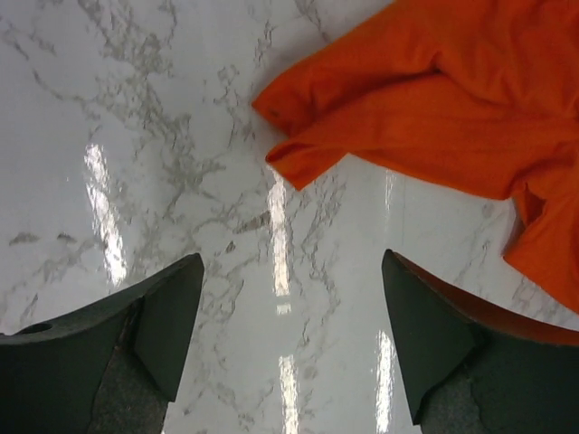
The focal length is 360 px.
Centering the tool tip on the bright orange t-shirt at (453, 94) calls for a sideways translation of ten centimetres right.
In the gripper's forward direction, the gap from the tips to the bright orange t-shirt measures twelve centimetres.
